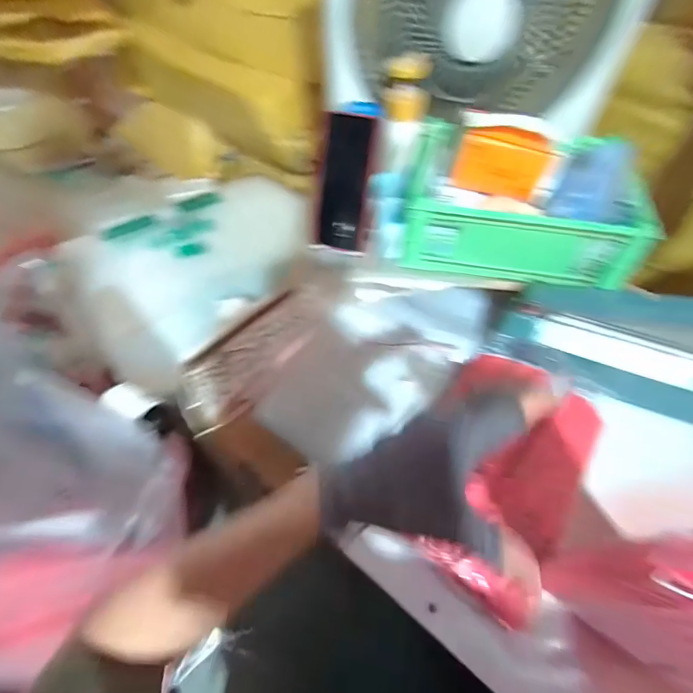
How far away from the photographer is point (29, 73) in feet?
4.182

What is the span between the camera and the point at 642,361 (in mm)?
658

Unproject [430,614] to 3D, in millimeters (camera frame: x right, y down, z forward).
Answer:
(84, 269, 406)

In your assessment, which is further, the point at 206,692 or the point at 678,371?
the point at 206,692

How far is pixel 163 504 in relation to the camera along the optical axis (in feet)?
1.656

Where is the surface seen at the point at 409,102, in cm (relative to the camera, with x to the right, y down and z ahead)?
(8.5, -32.9, 54.7)

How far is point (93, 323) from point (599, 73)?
932 mm

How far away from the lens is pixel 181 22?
1.053m

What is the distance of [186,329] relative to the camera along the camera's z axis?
846 millimetres

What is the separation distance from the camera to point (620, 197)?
0.493 m

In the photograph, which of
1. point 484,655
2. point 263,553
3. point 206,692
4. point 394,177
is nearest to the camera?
point 263,553

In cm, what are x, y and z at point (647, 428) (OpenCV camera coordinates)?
(42.5, 11.6, 57.1)

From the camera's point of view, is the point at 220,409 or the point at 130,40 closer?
the point at 220,409

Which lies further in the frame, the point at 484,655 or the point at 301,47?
the point at 301,47

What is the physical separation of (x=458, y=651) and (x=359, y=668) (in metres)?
0.105

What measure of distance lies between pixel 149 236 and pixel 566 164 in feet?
2.649

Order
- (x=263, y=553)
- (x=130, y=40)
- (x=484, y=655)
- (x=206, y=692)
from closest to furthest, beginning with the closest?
(x=263, y=553) → (x=484, y=655) → (x=206, y=692) → (x=130, y=40)

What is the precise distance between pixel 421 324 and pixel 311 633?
17.31 inches

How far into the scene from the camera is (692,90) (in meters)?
0.669

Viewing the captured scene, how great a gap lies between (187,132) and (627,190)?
1467 millimetres

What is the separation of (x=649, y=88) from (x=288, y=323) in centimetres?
76.9

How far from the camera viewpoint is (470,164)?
0.540m

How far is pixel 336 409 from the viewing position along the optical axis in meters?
0.669
